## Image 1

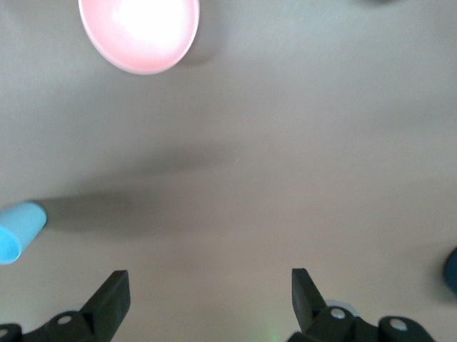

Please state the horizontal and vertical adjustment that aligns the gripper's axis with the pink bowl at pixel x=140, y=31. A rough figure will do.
Left: 10 cm / up: 22 cm

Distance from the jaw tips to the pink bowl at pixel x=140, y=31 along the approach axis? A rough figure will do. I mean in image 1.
22 cm

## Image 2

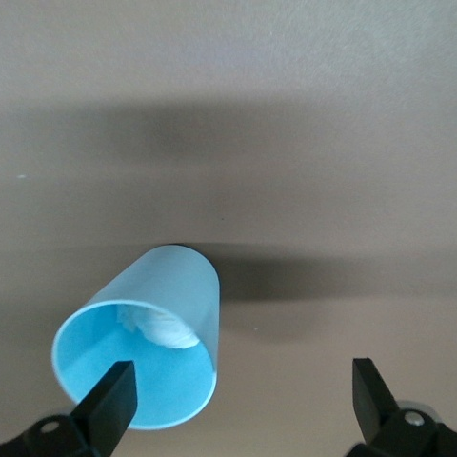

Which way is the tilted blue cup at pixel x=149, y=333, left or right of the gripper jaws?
Left

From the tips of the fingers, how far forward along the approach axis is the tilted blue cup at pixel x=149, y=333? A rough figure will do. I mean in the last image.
7 cm

